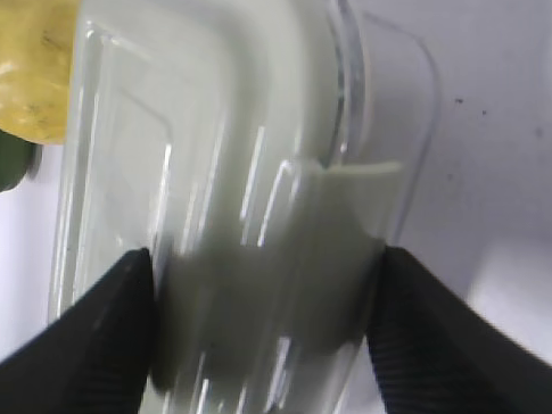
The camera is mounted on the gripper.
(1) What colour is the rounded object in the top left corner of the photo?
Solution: It is yellow.
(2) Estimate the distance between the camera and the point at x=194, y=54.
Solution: 9.8 cm
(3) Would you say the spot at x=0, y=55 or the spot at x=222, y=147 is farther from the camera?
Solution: the spot at x=0, y=55
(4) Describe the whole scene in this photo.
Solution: A close-up view shows a pale, glossy object with rounded edges between two dark gripper fingers. Behind it is a light greyish surface, with a yellow rounded object and something dark green at the left edge.
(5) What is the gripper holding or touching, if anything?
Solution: A pale, smooth, glossy object
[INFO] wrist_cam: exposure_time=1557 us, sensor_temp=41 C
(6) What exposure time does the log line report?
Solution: The log line reports an exposure time of 1557 us.
